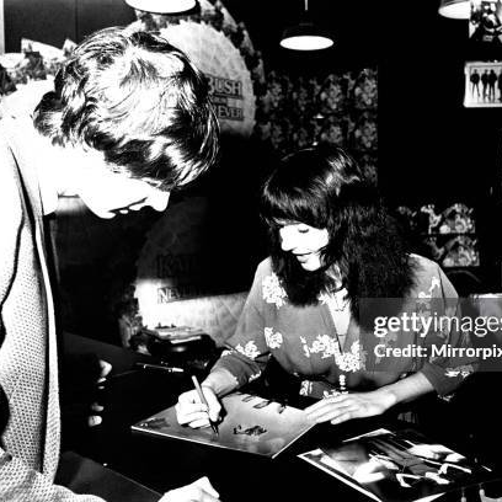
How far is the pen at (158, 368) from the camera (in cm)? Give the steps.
Edges: (136, 364), (185, 371)
True span across the line of sight: about 18.5 cm
Span in the image = sqrt((185 - 136)^2 + (371 - 364)^2) = 49 px
Focal length: about 520 px
Depth = focal length * true span / span in the image = 520 * 18.5 / 49 = 196.3 cm
